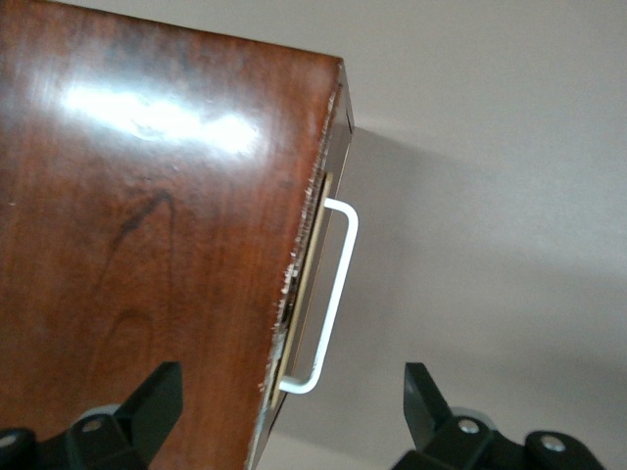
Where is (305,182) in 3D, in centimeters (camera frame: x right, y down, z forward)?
(-0.8, -3.8, 25.4)

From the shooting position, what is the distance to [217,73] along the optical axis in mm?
255

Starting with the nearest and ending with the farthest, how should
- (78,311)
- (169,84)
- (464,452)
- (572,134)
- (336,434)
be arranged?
(464,452) < (169,84) < (78,311) < (572,134) < (336,434)

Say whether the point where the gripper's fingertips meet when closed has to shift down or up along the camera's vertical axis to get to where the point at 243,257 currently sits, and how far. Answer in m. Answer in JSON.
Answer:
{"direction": "up", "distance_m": 0.050}

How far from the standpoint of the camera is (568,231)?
0.430 meters

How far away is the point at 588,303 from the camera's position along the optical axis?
0.432 meters

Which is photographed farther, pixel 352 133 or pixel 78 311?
pixel 352 133

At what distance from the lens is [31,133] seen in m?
0.277

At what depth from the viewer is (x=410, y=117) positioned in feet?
1.453

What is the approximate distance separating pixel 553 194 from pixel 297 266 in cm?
33.3

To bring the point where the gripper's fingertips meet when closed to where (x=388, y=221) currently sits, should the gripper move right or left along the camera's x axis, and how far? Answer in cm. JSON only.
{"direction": "right", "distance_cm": 9.7}

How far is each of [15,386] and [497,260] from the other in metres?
0.480

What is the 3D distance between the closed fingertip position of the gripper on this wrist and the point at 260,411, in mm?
130

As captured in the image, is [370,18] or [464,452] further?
[370,18]

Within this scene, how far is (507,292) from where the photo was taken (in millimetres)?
444

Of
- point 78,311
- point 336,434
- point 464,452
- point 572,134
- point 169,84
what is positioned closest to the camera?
point 464,452

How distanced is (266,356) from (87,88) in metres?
0.230

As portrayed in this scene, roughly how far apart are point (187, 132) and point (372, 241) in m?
0.265

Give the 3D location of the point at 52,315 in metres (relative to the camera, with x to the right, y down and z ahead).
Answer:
(-0.201, 0.058, 0.287)

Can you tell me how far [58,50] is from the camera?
26.9 cm

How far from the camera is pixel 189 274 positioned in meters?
0.269

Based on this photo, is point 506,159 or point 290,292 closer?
point 290,292

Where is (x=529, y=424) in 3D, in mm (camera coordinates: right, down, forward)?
(255, 222, 450)

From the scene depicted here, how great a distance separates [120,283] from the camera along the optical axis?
0.277 m

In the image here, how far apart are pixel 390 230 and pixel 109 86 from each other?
0.318 metres

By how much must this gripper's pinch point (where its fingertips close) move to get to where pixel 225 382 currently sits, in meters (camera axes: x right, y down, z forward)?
(-0.055, 0.041, 0.108)

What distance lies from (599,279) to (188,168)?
0.453 meters
